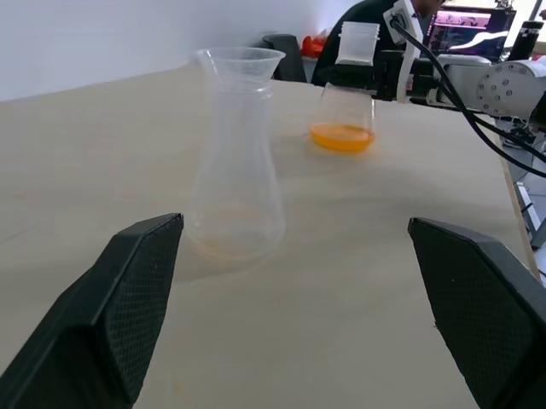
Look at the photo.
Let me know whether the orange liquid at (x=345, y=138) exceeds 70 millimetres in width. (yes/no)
No
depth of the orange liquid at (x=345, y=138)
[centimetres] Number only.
42.6
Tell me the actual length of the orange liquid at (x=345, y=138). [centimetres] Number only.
8.1
